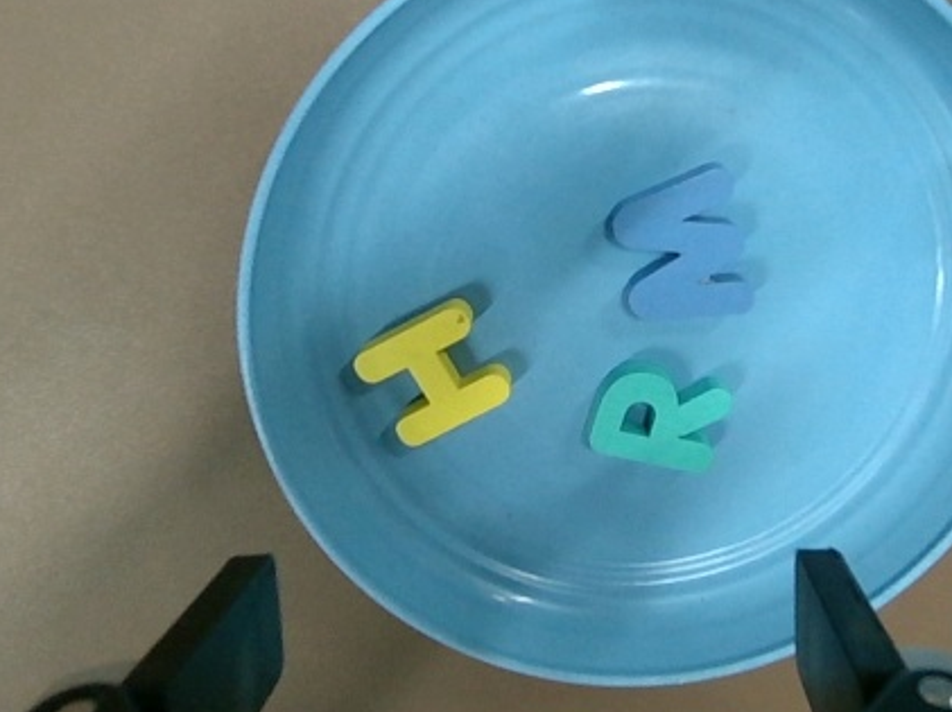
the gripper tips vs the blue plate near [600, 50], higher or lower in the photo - lower
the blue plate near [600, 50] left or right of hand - right
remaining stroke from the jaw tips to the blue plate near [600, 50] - 2.2 inches
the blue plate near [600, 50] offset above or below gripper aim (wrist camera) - up: 3.9 inches
